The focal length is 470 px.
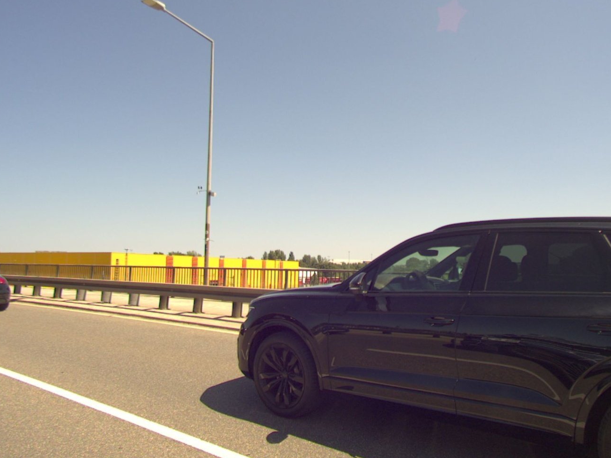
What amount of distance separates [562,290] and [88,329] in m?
9.17

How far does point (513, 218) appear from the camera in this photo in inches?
127

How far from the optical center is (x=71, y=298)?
15693 mm

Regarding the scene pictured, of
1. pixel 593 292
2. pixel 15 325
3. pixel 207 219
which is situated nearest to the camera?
pixel 593 292

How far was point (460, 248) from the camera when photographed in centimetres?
343

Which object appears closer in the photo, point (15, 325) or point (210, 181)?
point (15, 325)

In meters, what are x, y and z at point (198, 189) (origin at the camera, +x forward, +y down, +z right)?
(15.83, -1.27, -3.52)

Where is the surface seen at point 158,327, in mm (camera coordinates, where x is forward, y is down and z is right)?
(9643, 1958, -2981)

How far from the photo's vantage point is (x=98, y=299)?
612 inches

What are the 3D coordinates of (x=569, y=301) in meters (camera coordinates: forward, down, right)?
(2.77, 0.42, 1.58)

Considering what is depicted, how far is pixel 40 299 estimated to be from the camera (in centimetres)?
1499

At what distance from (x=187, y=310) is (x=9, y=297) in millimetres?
4311

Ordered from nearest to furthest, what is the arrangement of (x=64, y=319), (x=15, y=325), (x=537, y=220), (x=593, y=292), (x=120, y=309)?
(x=593, y=292) → (x=537, y=220) → (x=15, y=325) → (x=64, y=319) → (x=120, y=309)

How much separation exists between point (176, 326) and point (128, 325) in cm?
108

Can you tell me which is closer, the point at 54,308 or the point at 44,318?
the point at 44,318

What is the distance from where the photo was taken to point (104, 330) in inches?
367

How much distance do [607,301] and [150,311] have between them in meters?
10.7

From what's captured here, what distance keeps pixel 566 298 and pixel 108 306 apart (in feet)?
40.7

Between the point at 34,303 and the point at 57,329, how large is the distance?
18.6ft

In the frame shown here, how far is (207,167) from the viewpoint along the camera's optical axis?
1569 centimetres

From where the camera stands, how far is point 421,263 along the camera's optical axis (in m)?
3.55

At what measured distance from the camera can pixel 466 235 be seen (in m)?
3.53
